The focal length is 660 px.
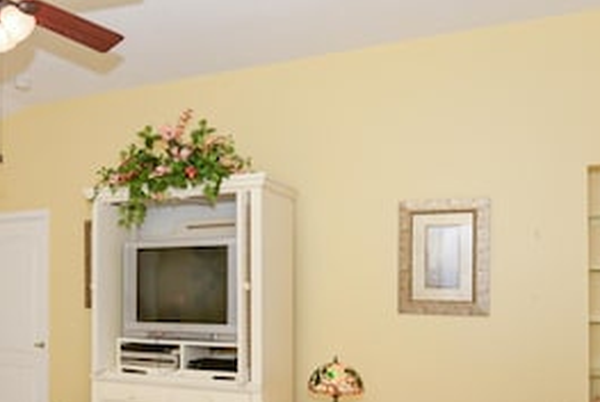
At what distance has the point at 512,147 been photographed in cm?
423

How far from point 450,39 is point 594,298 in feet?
5.62

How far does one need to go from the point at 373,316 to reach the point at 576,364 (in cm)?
110

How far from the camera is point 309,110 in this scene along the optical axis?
181 inches

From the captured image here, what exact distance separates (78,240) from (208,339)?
1.65m

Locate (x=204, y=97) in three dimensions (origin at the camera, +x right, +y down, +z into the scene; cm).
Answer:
(-72, -73, 482)

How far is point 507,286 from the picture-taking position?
4145mm

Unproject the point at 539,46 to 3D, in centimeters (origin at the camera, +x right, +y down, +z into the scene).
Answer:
(127, -83, 426)

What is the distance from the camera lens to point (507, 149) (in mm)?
4235

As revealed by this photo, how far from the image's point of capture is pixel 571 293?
4.07 m

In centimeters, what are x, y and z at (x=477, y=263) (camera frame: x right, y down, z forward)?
(99, 39, 419)

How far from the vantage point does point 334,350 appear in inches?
170

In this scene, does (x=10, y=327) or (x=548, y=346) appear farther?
(x=10, y=327)

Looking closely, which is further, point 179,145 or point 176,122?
point 176,122

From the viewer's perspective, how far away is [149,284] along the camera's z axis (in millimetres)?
4224

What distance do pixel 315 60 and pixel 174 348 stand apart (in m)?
2.10

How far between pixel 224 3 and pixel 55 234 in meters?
2.44

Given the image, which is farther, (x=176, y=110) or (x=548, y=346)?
(x=176, y=110)

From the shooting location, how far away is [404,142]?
439cm

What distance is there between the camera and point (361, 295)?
14.2ft

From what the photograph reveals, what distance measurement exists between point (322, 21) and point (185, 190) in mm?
1241
